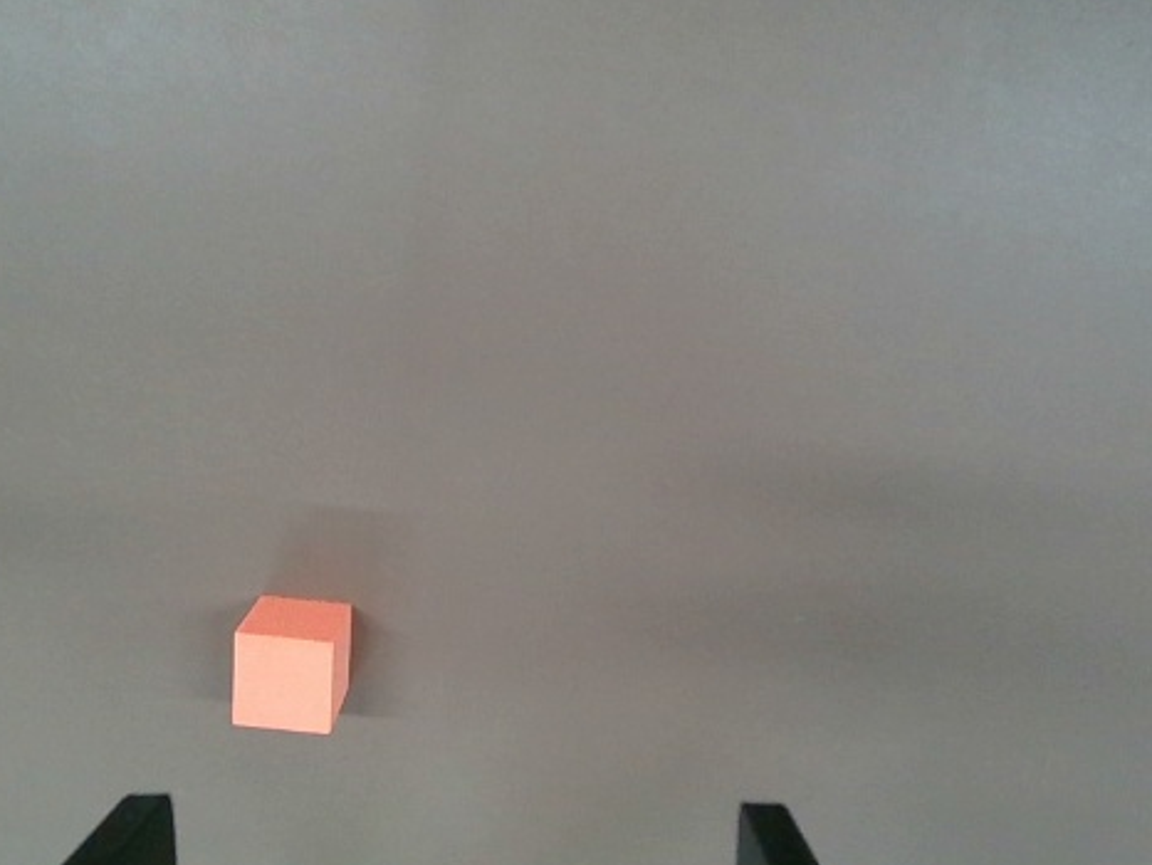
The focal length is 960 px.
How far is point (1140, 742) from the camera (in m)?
0.656
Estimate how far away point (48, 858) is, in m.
0.686
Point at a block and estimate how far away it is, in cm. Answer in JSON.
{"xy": [292, 641], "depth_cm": 57.1}
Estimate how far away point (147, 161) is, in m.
0.551
